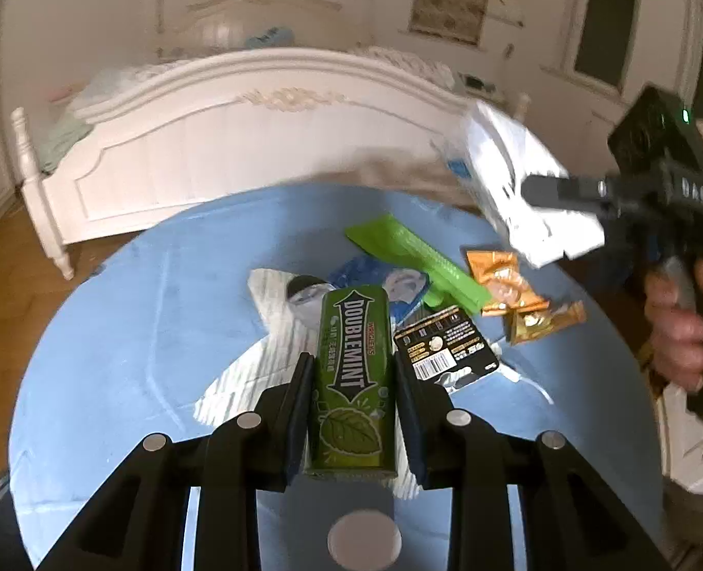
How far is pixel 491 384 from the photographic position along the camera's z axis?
0.214 metres

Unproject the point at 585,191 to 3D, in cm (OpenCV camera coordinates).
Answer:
(11.3, -4.5, 11.7)

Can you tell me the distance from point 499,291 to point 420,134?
3.125 ft

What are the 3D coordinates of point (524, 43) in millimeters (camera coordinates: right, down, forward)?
(1391, -1944, 1708)

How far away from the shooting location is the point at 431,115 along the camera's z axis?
0.995 m

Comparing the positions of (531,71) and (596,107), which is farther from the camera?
(531,71)

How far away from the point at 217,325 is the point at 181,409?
7.1 centimetres

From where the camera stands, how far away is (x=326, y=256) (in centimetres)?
29.1

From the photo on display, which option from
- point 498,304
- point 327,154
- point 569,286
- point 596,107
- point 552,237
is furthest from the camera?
point 596,107

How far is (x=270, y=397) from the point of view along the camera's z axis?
0.292 ft

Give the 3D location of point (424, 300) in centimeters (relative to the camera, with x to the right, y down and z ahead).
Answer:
(6.2, 1.3, 26.4)

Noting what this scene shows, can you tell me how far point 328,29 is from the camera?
2.175 meters

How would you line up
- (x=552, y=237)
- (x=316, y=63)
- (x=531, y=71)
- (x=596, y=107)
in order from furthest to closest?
(x=531, y=71), (x=596, y=107), (x=316, y=63), (x=552, y=237)

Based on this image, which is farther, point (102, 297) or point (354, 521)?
point (102, 297)

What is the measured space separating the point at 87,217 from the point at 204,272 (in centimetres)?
100.2

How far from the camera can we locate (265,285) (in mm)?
255

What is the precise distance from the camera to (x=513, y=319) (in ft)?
0.843

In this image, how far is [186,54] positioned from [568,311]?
10.065 ft

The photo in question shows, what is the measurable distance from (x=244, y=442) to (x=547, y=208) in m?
0.165

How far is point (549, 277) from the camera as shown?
0.319 meters

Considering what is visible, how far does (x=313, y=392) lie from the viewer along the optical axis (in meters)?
0.104

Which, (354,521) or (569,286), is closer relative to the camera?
(354,521)

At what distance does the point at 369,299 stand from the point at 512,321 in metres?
0.192
